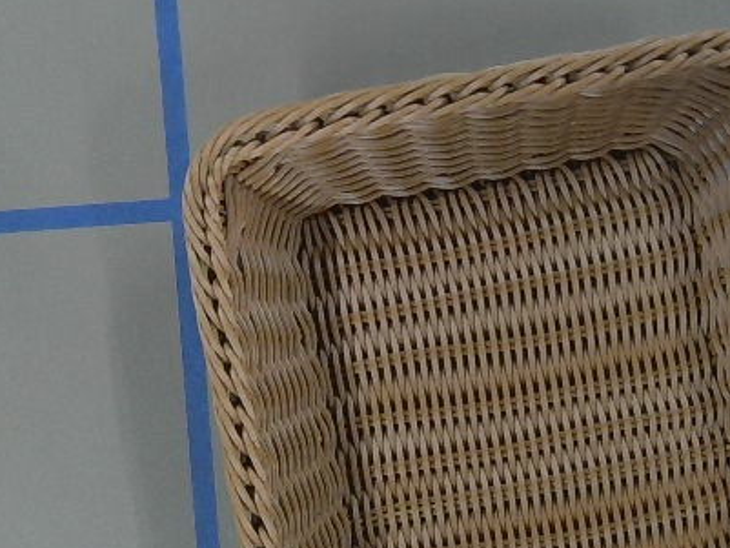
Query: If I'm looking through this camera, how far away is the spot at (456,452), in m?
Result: approx. 0.368 meters
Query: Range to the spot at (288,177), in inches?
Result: approx. 13.4 inches
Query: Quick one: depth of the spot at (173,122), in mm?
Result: approx. 383 millimeters
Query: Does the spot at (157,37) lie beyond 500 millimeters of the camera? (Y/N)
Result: N
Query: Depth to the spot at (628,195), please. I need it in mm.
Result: approx. 370 millimeters
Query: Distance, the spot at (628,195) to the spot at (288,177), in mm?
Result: approx. 150 millimeters
